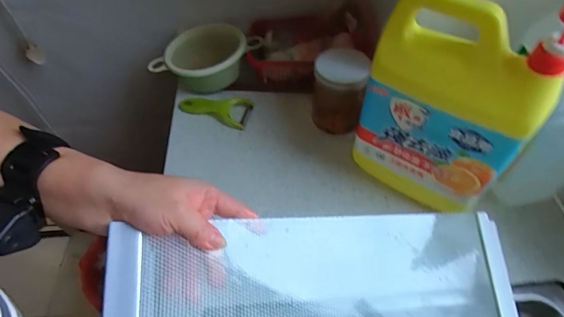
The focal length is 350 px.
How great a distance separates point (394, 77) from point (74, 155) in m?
0.320

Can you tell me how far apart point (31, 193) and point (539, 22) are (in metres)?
0.546

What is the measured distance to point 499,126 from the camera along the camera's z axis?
0.352 metres

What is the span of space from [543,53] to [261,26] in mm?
529

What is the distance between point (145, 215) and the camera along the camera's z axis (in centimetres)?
27.8

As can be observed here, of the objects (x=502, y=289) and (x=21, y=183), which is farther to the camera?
(x=502, y=289)

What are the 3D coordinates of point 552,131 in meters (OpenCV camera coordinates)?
(0.329, -0.033, 0.431)

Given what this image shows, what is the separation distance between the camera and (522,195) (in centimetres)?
49.1

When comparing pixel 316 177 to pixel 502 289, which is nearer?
pixel 502 289

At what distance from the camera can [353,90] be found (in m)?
0.511

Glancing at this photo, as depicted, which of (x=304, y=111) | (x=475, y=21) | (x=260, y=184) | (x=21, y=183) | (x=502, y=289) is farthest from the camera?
(x=304, y=111)

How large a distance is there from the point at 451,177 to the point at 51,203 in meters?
0.422

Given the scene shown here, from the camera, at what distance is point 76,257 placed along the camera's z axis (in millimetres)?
1241

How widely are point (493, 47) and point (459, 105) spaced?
0.060m

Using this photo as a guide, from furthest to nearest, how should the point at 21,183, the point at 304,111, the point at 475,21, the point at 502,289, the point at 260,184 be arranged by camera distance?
the point at 304,111 > the point at 260,184 > the point at 502,289 > the point at 475,21 > the point at 21,183

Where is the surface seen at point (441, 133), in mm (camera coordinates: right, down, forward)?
(178, -28, 395)

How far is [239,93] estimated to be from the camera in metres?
0.638

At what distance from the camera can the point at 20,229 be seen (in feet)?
0.888

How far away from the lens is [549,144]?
17.22 inches

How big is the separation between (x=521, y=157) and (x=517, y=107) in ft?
0.514

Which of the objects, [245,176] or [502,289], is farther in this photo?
[245,176]

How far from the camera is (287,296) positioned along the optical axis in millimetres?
426

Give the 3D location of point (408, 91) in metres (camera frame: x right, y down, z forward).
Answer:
(0.135, -0.072, 0.381)
